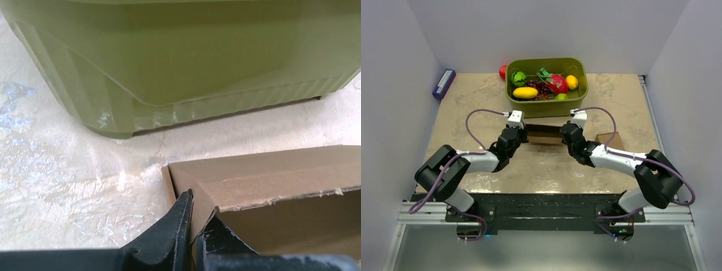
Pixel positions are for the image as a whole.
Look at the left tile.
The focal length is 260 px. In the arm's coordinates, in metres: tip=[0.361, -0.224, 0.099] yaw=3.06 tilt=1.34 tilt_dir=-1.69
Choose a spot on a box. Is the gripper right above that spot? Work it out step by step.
Box: at (194, 55)
Going straight down, the gripper lands at: (182, 235)
Offset right in the image ~ -0.007 m (as if seen from straight overhead; perspective puts the point's pixel right of the landing spot)
Offset up in the image ~ 0.089 m
Image right, in the arm's axes = (cos(yaw), sin(yaw)) = (cos(3.06), sin(3.06)) = (-0.997, 0.082)
Image up, in the arm's axes = (-sin(yaw), cos(yaw)) = (-0.082, -0.997)
Move = offset right * image right + offset up * image up = -0.007 * (-0.997, 0.082) + 0.089 * (-0.082, -0.997) = (0.000, -0.089) m
Goal = tip + move = (0.361, -0.224) + (0.000, -0.089) = (0.361, -0.313) m
Length of the move = sqrt(0.000**2 + (-0.089)**2) = 0.089 m
Lined up (within 0.02 m)? 0.089 >= 0.02, so no
